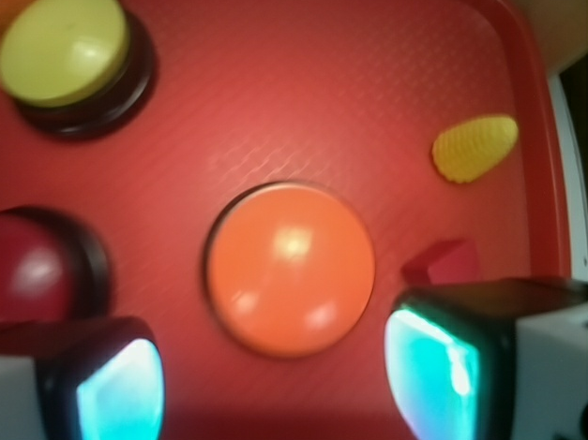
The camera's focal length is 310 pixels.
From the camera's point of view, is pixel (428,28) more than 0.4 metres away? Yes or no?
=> no
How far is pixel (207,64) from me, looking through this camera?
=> Estimated at 17.6 centimetres.
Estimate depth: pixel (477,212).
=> Looks like 18.1 centimetres.
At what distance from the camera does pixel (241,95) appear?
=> Its depth is about 17.6 centimetres.
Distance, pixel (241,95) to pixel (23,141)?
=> Somewhere around 12.6 centimetres.
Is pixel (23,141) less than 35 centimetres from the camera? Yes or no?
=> yes
